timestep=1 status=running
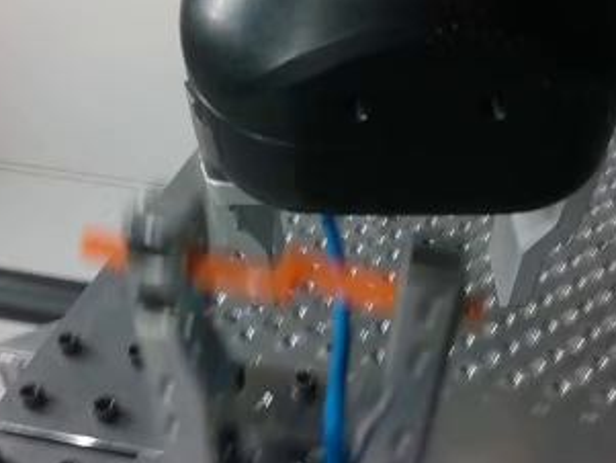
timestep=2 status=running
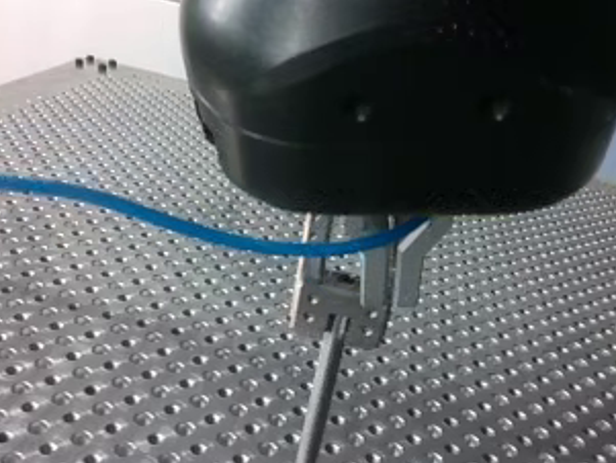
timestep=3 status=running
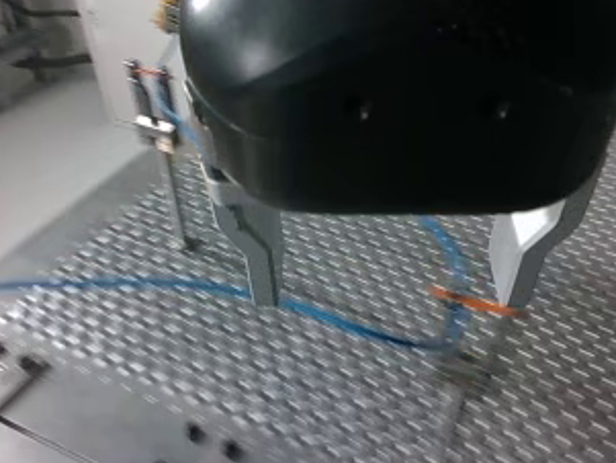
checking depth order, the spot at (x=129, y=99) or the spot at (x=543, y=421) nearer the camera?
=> spot at (x=543, y=421)
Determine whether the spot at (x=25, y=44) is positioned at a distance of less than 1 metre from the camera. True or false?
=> False
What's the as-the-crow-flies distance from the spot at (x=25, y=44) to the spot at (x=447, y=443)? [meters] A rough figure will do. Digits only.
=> 2.2
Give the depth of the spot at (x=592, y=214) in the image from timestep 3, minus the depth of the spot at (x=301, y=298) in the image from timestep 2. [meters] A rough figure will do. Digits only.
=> 0.4
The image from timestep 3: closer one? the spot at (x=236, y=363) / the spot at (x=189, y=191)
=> spot at (x=236, y=363)
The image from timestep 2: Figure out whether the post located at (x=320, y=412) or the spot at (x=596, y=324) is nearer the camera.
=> post located at (x=320, y=412)
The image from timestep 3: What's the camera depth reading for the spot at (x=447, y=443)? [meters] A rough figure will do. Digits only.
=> 0.4
